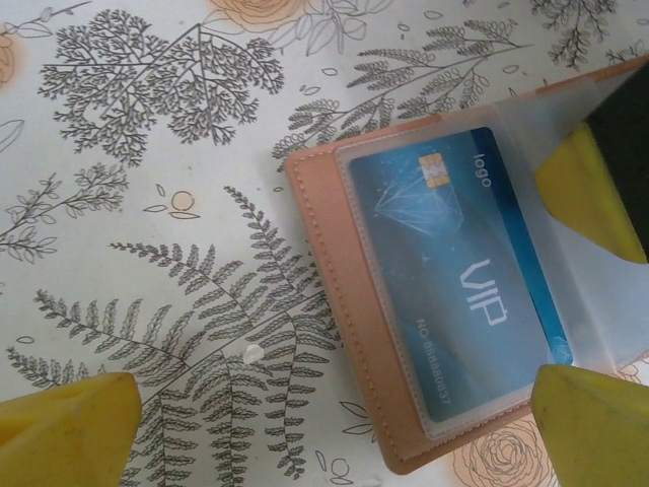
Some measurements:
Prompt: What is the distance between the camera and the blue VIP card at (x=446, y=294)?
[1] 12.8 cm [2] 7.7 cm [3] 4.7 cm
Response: [1] 12.8 cm

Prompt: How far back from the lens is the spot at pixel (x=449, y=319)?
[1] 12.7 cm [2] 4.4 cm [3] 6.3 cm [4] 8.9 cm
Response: [1] 12.7 cm

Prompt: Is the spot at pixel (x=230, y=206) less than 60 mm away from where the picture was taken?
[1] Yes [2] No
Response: [2] No

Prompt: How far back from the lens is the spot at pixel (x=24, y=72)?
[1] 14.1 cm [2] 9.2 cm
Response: [1] 14.1 cm

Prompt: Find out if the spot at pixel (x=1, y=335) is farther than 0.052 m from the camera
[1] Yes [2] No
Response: [1] Yes

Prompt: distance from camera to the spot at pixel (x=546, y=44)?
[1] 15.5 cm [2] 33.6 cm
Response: [1] 15.5 cm

